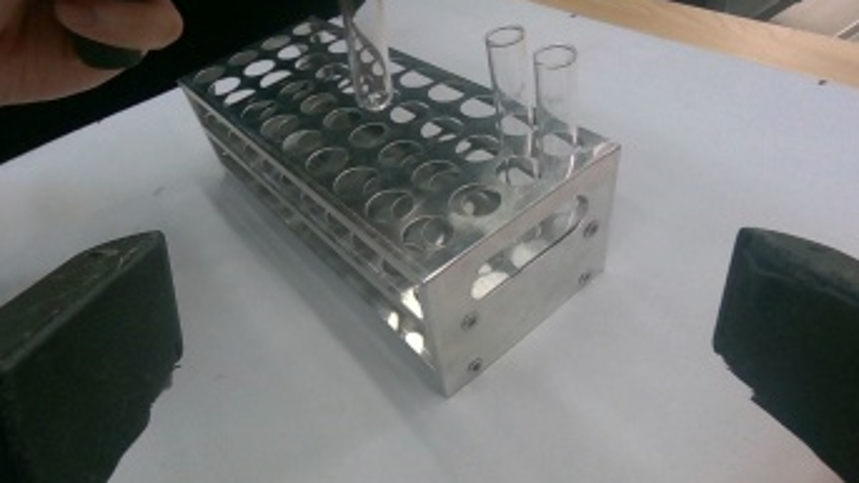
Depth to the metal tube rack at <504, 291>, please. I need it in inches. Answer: 8.4 in.
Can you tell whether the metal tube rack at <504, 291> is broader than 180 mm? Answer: No.
